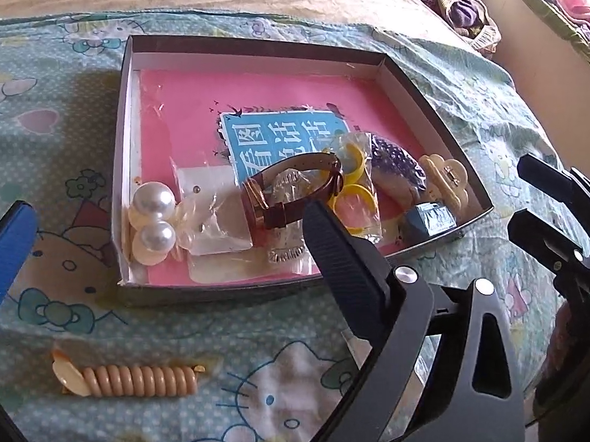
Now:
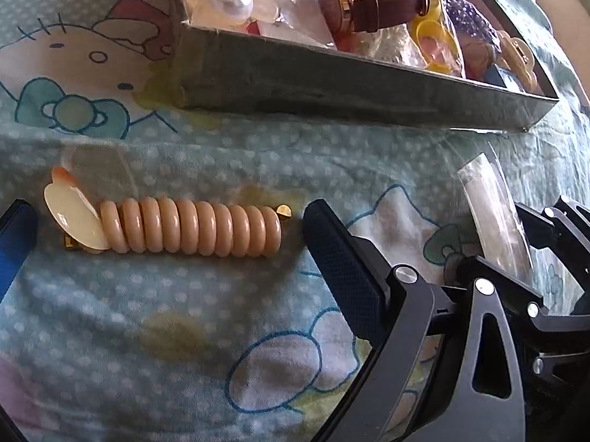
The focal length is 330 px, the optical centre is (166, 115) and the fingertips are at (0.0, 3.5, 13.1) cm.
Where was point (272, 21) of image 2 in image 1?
[197, 230]
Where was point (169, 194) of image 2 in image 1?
[124, 363]
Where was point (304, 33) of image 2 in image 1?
[224, 236]
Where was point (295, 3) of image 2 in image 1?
[219, 206]
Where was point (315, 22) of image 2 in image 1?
[236, 219]
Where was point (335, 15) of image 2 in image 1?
[252, 215]
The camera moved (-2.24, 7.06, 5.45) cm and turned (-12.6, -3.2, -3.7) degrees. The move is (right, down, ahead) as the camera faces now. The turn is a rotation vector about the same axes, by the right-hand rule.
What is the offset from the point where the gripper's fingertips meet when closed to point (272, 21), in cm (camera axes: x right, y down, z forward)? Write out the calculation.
Match in image 1: (197, 230)
Lens distortion: too large to triangulate
Depth ~ 14.2 cm
Right of the camera ~ 4.9 cm
Down from the camera ~ -4.3 cm
Offset = (right, down, depth) - fingertips = (4.9, -4.3, 14.2) - (0.0, 3.5, 13.1) = (4.9, -7.8, 1.1) cm
Between the fingers? no
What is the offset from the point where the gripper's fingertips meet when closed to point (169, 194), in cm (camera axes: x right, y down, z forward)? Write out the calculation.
Match in image 1: (124, 363)
Lens distortion: too large to triangulate
Depth ~ 10.4 cm
Right of the camera = (x - centre x) * depth / focal length = (169 - 166) * 10.4 / 330 = 0.1 cm
Down from the camera = (y - centre y) * depth / focal length = (194 - 115) * 10.4 / 330 = 2.5 cm
Offset = (right, down, depth) - fingertips = (0.1, 2.5, 10.4) - (0.0, 3.5, 13.1) = (0.1, -1.0, -2.7) cm
Between the fingers? maybe
